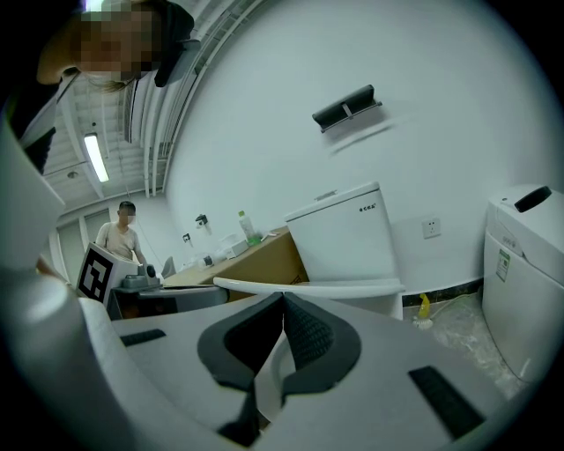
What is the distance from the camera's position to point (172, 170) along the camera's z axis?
200.1cm

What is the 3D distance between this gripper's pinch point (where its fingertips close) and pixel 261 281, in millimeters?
344

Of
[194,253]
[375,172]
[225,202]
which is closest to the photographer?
[375,172]

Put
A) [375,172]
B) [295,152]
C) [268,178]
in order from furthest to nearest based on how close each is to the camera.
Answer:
[268,178]
[295,152]
[375,172]

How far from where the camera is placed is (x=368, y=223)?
353mm

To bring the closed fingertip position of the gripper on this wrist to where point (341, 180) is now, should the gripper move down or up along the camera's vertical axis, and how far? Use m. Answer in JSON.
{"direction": "up", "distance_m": 0.277}

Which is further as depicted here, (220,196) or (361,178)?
(220,196)

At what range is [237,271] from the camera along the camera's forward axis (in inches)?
14.40

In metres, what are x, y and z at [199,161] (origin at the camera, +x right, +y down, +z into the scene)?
(-0.961, -0.755, 1.293)

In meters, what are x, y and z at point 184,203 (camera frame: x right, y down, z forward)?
(-1.673, -0.398, 1.943)

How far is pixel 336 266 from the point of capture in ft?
1.489

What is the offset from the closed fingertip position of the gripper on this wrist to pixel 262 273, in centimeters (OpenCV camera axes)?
(-6.4, 10.2, 32.5)

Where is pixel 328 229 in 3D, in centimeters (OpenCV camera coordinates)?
(15.0, 0.7, 43.5)

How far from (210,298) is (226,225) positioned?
126.2 cm

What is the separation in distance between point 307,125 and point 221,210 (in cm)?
107.6

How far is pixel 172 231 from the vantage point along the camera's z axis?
9.222 feet

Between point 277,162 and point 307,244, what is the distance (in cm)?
53.3

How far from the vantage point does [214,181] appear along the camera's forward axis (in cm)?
120.0

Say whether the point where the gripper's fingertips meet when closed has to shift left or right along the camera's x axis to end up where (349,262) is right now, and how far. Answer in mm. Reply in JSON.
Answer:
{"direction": "right", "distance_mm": 231}

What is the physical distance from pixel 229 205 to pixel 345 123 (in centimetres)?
106.4

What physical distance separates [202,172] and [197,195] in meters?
0.346

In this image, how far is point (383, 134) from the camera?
0.414 metres

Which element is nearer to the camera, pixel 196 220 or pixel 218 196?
pixel 218 196

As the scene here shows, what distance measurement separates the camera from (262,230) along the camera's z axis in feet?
3.271

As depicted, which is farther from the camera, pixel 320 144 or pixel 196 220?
pixel 196 220

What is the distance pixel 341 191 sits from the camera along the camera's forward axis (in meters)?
0.599

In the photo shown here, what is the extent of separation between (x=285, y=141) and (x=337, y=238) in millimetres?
605
